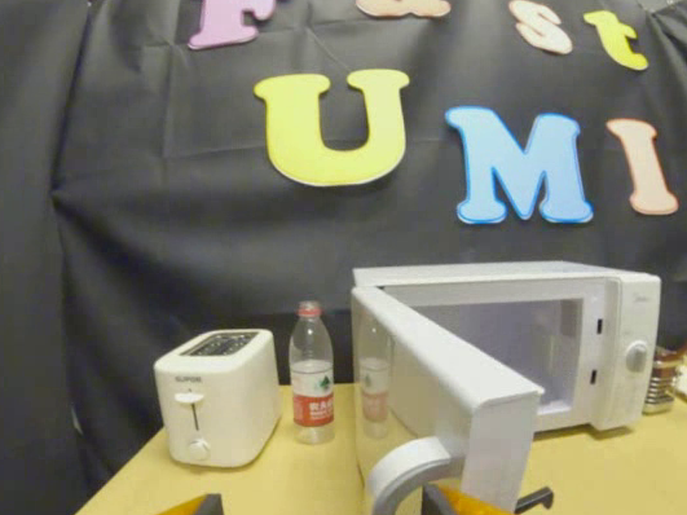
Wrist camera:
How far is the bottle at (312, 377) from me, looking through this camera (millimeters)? 581 millimeters.
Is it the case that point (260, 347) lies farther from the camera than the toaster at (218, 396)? Yes.
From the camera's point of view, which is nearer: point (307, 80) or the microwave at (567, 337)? The microwave at (567, 337).
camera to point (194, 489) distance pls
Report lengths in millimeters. 424 millimeters.
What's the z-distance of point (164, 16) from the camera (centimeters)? 89.3 centimeters.
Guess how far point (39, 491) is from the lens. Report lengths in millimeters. 528 millimeters.
